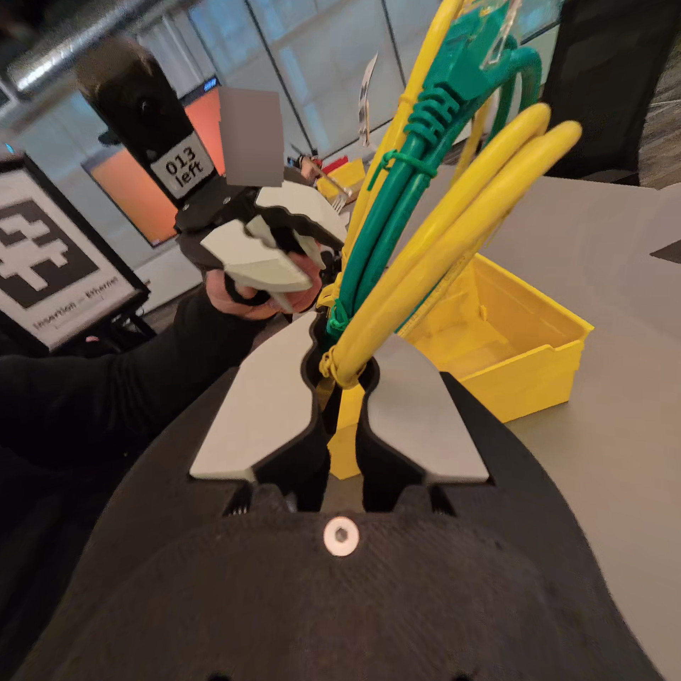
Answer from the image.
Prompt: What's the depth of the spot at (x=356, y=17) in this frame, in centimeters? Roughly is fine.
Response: I'd estimate 358 centimeters.

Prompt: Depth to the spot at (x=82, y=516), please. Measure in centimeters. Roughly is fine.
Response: 31 centimeters from the camera.

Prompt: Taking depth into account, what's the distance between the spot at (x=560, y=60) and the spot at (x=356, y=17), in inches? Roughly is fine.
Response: Estimated: 162 inches.

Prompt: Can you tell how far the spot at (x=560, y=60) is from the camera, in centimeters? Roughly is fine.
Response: Depth: 94 centimeters.

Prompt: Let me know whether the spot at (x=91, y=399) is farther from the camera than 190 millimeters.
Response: yes

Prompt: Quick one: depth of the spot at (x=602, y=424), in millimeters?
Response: I'd say 268 millimeters.

